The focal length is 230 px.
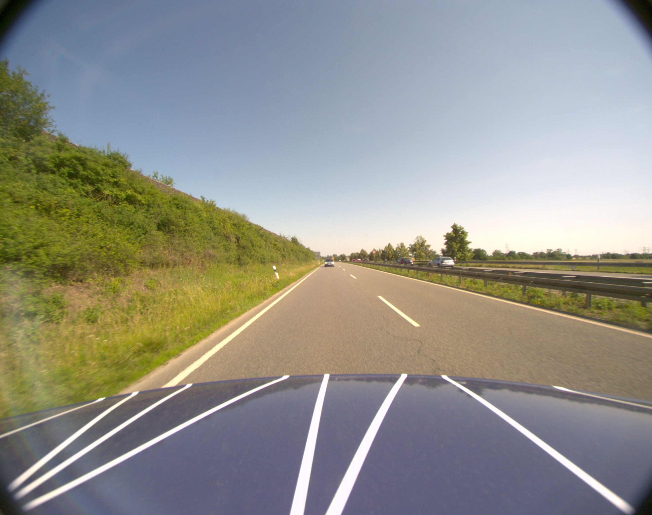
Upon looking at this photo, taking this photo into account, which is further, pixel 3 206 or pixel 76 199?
pixel 76 199

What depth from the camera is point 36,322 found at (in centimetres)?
463

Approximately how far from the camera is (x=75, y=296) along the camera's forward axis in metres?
6.07

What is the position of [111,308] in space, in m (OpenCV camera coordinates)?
(-5.99, 1.33, 6.35)

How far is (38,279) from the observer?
4954 millimetres

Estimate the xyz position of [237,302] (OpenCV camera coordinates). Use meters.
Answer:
(-3.46, 1.63, 8.78)

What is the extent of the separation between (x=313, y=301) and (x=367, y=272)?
641 inches

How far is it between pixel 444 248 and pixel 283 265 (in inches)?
1172

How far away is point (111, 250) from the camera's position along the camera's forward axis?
7.39m

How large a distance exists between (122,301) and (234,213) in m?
20.7

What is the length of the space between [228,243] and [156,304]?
34.4ft

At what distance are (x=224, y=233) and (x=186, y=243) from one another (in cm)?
538

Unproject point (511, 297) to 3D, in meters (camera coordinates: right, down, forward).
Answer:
(6.88, 1.41, 8.55)

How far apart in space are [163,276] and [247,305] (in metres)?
4.42

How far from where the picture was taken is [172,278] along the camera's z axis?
9.74 metres

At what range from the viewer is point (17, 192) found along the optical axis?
20.1 ft

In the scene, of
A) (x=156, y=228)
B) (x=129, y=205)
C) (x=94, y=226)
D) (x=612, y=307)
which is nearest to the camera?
(x=612, y=307)

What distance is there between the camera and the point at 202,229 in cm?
1343

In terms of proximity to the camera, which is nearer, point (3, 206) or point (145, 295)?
point (3, 206)

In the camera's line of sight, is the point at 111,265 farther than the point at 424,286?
No

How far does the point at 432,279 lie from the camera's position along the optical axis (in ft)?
49.9

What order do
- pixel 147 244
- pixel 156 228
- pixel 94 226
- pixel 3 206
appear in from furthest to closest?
pixel 156 228
pixel 147 244
pixel 94 226
pixel 3 206

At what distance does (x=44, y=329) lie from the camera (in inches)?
187
